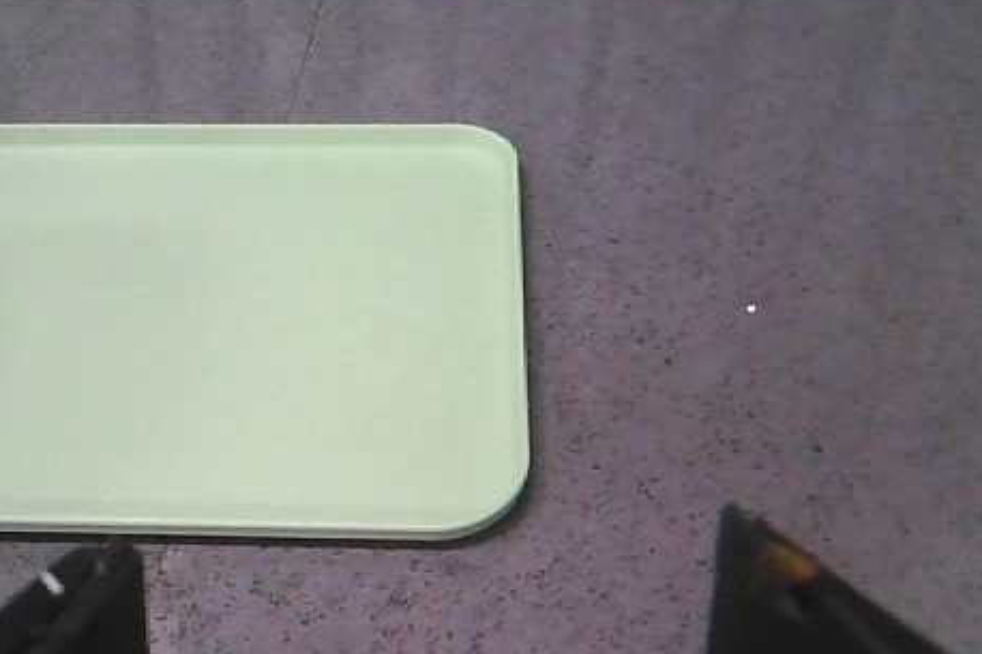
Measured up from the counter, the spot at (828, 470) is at 0.0 cm.
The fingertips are 20.2 cm off the counter.
